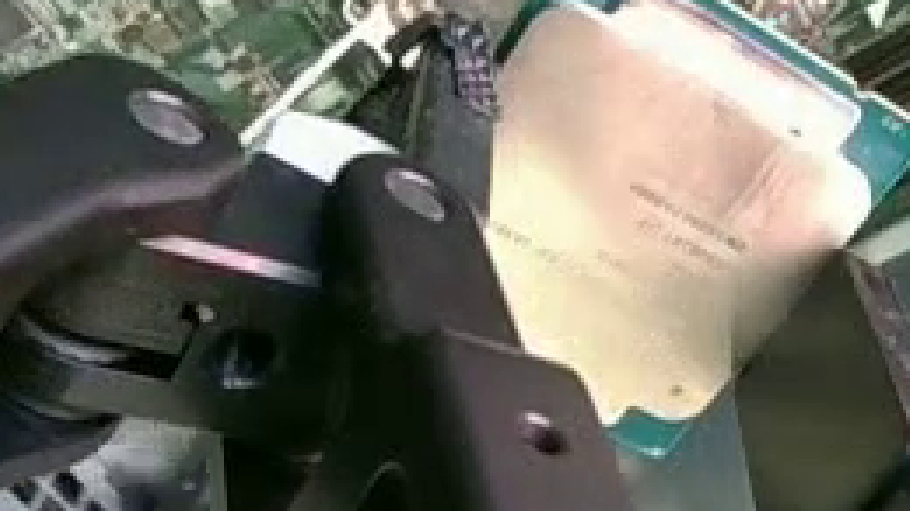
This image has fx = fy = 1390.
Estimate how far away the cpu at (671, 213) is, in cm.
16.1
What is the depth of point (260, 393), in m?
0.11
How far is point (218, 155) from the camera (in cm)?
10.8
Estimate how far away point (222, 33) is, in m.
0.33
